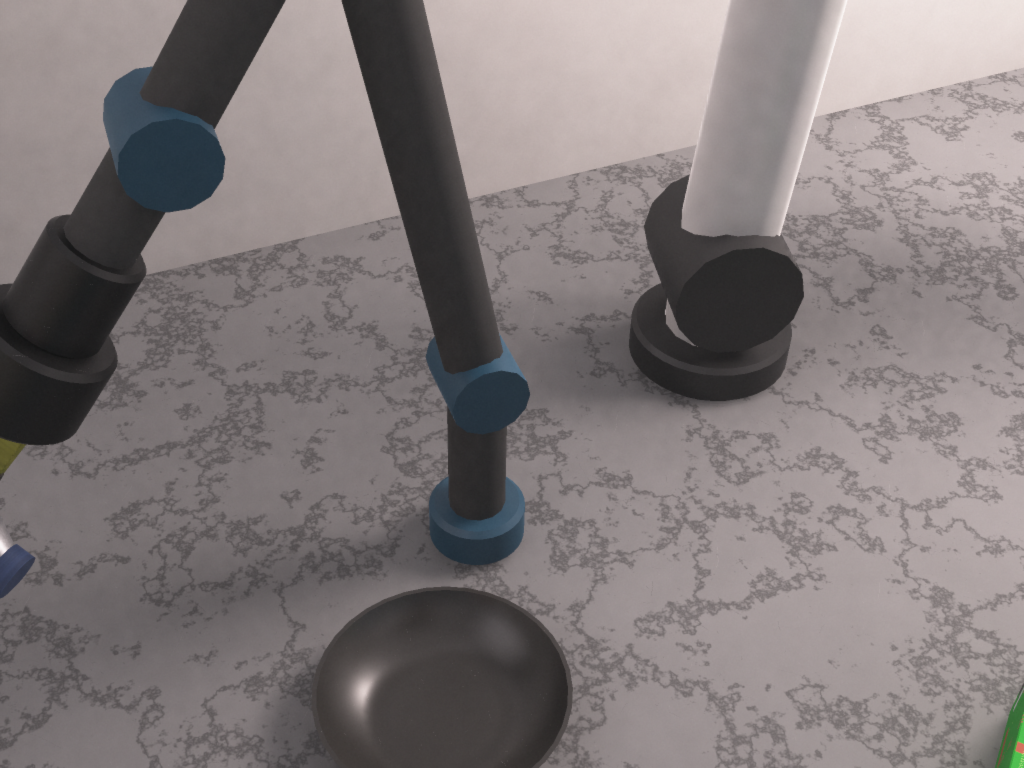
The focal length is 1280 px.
Input: delta depth pixel x=47, y=191 vs the bowl @ x=442, y=684? Tell me briefly.
Output: About 9.5 inches.
Input: How far is pixel x=755, y=366 from me, looking through this camera? Tell me briefly.
Output: That's 40.6 inches.
Input: the depth at pixel x=808, y=283? Tell me briefly.
Output: Pixel x=808, y=283 sits about 46.1 inches away.
Input: Where along the depth axis is pixel x=340, y=47, counting from the camera? Tell me briefly.
Output: Close to 43.5 inches.
Input: Pixel x=397, y=254 closer than 30 inches to the lens?
Output: No.
Input: Measure the bowl @ x=442, y=684 to pixel x=995, y=374, straight line. Tell me briefly.
Output: Close to 22.0 inches.
